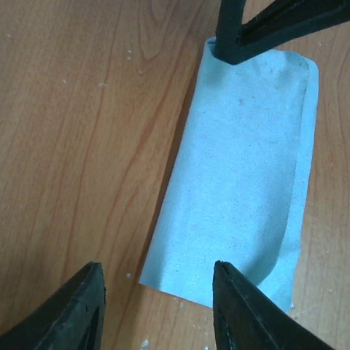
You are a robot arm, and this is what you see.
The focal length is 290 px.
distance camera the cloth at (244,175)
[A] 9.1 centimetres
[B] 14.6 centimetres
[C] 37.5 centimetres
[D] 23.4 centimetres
B
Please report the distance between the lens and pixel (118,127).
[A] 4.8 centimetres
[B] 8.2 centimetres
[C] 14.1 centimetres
C
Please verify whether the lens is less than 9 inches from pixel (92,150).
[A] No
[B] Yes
B
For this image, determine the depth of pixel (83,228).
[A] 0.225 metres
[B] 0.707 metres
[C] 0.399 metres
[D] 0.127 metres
D
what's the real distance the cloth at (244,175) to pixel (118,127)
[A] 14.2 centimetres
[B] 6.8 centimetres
B
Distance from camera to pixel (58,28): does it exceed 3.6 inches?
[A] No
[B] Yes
B
